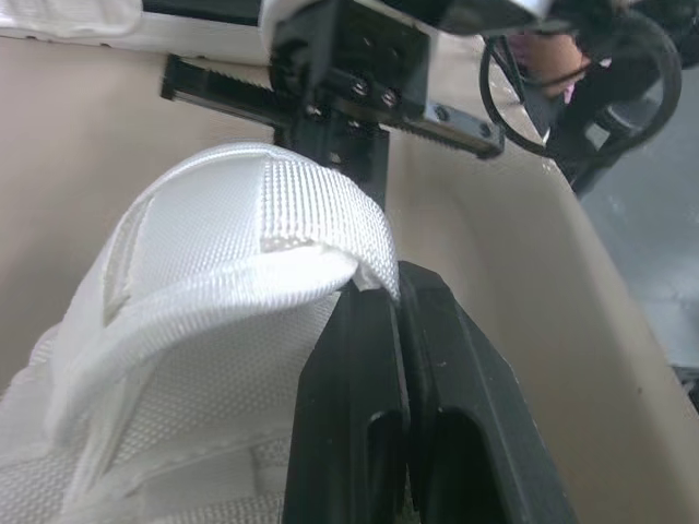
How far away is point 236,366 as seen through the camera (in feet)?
0.282

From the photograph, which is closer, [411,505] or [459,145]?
[411,505]

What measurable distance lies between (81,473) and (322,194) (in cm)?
7.0

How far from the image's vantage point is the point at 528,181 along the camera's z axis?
31.3 centimetres

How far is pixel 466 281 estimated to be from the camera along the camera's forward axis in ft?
0.769

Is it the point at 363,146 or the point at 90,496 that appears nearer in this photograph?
the point at 90,496

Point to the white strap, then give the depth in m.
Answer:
(273, 207), 0.071 m

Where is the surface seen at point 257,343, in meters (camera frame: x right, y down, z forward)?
(-0.020, 0.017, 0.088)

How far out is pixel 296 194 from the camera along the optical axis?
0.246 ft

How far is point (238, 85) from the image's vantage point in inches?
5.74

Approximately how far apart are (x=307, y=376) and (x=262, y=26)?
12.4 centimetres

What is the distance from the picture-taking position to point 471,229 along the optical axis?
0.263 metres

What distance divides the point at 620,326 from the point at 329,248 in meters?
0.235

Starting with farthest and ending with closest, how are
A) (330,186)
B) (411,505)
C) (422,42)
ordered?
(422,42), (330,186), (411,505)

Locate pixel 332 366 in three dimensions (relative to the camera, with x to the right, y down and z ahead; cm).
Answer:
(-0.3, 1.5, 6.3)

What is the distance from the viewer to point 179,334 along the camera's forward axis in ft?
0.216

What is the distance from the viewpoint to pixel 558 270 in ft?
0.859

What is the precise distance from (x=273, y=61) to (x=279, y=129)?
2.3cm
